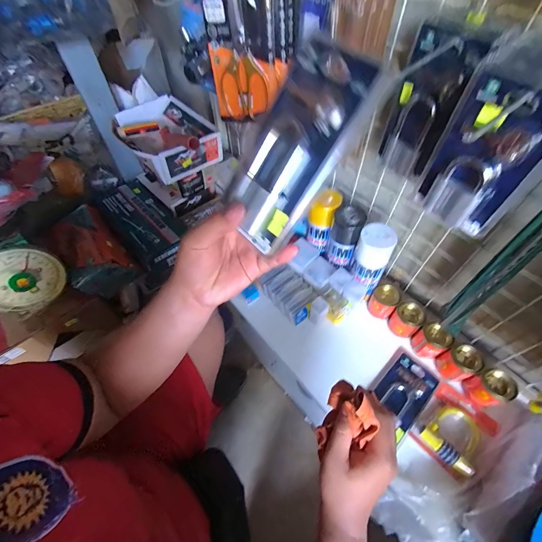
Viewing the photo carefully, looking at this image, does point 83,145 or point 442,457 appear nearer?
point 442,457

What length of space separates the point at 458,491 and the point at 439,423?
3.82 inches

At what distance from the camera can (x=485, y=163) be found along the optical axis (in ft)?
0.898

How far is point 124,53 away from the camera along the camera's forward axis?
82.6 centimetres

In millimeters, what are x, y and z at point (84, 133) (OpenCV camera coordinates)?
(-519, -383, 782)

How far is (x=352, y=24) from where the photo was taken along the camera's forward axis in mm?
348

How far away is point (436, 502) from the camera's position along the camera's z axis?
0.435m

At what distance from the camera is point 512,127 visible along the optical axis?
245mm

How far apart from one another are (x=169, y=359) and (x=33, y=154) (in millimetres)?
466

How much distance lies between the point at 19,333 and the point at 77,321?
0.097 meters

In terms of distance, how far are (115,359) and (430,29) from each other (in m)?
0.545

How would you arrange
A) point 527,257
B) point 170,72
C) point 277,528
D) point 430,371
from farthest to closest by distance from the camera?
point 170,72 > point 277,528 > point 430,371 > point 527,257

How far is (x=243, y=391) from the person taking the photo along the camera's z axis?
917 millimetres

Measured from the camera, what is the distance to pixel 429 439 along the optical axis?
480 mm

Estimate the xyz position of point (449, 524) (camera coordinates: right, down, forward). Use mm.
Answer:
(266, 377, 418)

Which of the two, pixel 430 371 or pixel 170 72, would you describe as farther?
pixel 170 72

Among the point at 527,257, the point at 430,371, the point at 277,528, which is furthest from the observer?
the point at 277,528

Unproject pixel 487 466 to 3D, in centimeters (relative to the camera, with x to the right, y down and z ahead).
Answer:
(35.6, 32.1, 46.0)

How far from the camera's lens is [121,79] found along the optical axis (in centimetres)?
89.3

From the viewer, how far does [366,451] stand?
1.070 feet

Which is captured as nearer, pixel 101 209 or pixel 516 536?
pixel 516 536

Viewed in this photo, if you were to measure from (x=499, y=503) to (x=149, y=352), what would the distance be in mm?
547

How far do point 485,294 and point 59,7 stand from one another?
0.810 meters
